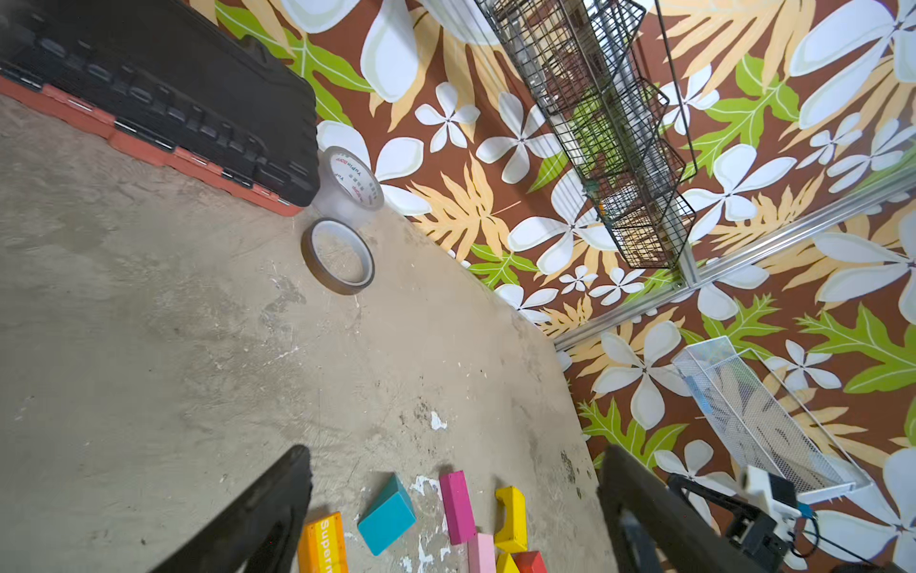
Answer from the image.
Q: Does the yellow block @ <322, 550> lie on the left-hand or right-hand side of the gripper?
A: left
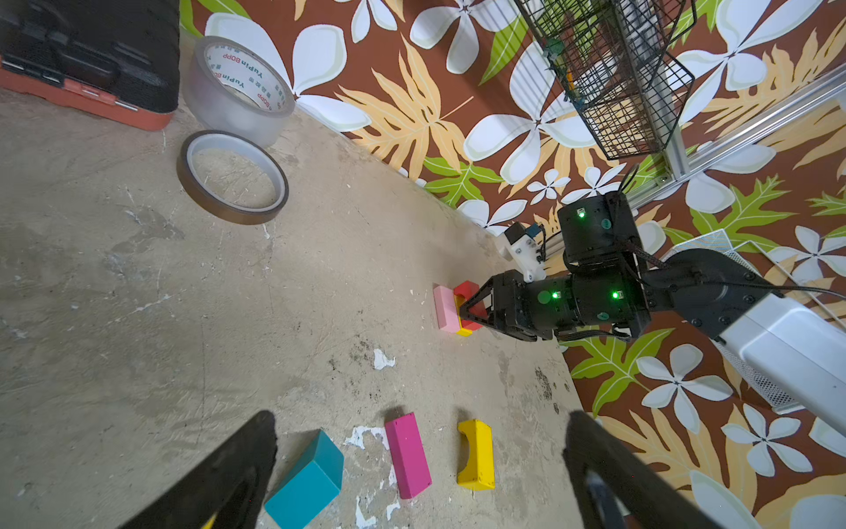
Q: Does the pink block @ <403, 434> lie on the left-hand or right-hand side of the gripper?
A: left
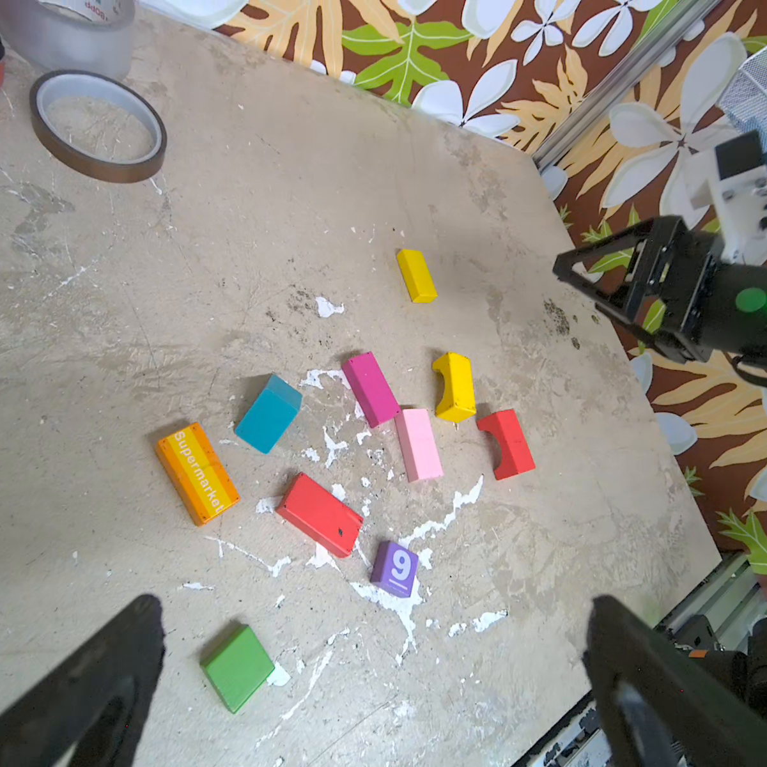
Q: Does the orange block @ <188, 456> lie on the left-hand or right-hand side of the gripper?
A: left
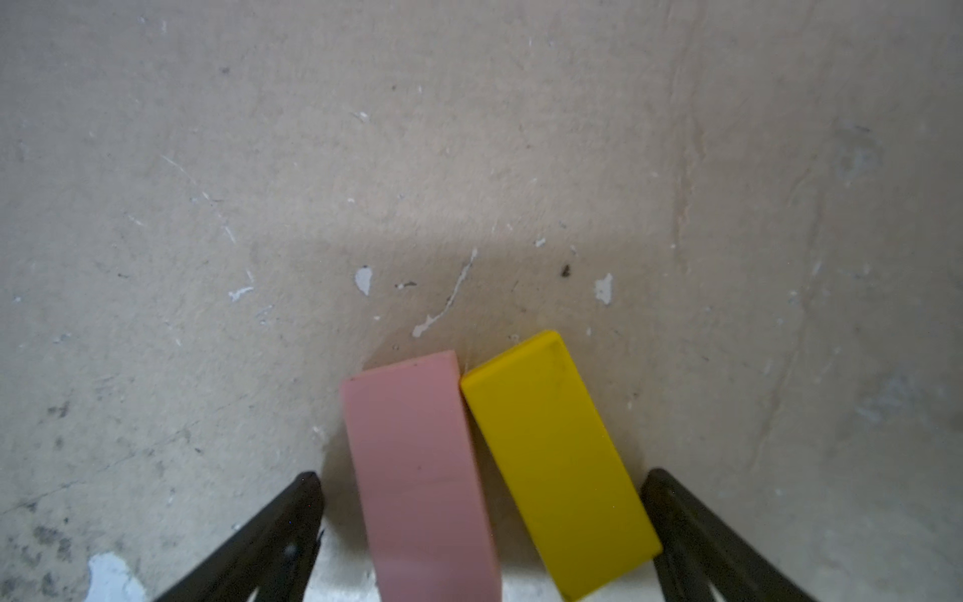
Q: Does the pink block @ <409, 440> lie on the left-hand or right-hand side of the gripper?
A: left
